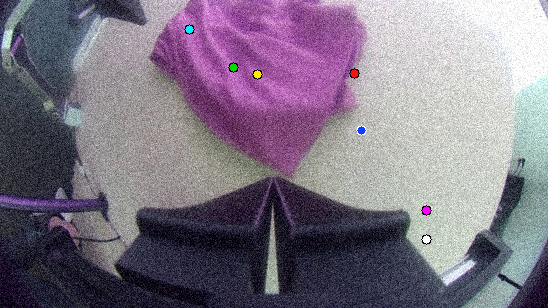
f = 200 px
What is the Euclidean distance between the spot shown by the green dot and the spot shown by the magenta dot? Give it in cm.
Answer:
They're about 25.6cm apart.
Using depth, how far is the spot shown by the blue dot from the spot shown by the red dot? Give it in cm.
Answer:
Around 6.6cm.
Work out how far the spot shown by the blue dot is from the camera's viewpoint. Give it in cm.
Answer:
The camera is 19.1cm from the spot shown by the blue dot.
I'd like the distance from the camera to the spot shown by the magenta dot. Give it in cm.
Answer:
Its depth is about 15.4cm.
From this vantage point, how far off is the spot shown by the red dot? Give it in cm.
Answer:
20.3cm, roughly.
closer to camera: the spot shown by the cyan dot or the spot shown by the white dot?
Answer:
The spot shown by the white dot sits closer.
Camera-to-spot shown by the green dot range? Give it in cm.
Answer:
About 17.8cm.
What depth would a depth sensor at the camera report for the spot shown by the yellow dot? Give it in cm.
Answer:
The camera is 16.9cm from the spot shown by the yellow dot.
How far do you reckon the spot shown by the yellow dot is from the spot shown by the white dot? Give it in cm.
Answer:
They're about 25.8cm apart.
